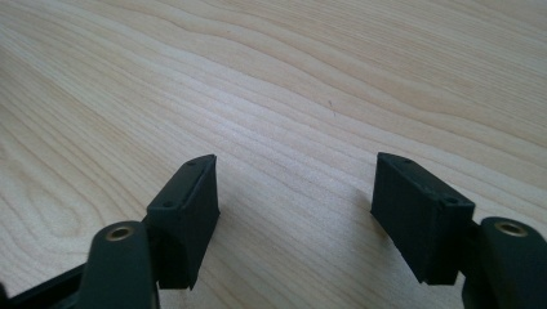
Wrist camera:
Work out how far the surface at (190, 229) is from the camera's viewpoint. In millimeters, please.
Answer: Approximately 68 mm.
Work out how far the surface at (488, 94) is from the camera's viewpoint. In millimeters, please.
Answer: Approximately 143 mm.
Work out how far the surface at (481, 256) is from the camera's viewpoint. In millimeters, please.
Answer: Approximately 59 mm.
Work out how far the surface at (17, 224) is from the camera's viewpoint. In millimeters, please.
Answer: Approximately 107 mm.
Work out how far the surface at (238, 290) is from the camera's viewpoint. In millimeters, please.
Answer: Approximately 94 mm.
Work out how far the surface at (471, 99) is from the camera's viewpoint. In millimeters, please.
Answer: Approximately 141 mm.
Quick one: depth of the surface at (154, 139)? In millimeters, please.
Answer: Approximately 134 mm.
